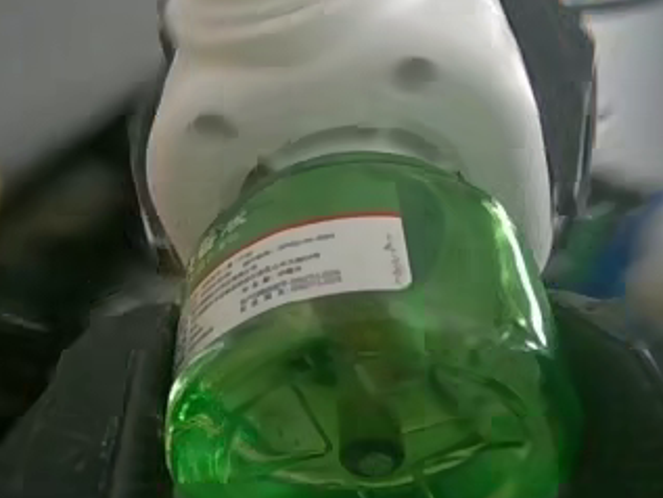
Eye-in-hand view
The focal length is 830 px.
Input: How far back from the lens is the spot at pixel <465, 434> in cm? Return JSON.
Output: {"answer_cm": 8.2}
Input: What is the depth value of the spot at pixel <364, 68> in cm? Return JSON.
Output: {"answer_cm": 9.9}
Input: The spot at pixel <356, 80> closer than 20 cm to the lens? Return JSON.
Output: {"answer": true}
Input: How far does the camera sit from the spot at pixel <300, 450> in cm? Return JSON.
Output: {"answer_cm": 8.3}
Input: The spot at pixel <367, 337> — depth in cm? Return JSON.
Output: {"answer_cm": 7.7}
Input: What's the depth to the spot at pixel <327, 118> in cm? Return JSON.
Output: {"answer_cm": 10.2}
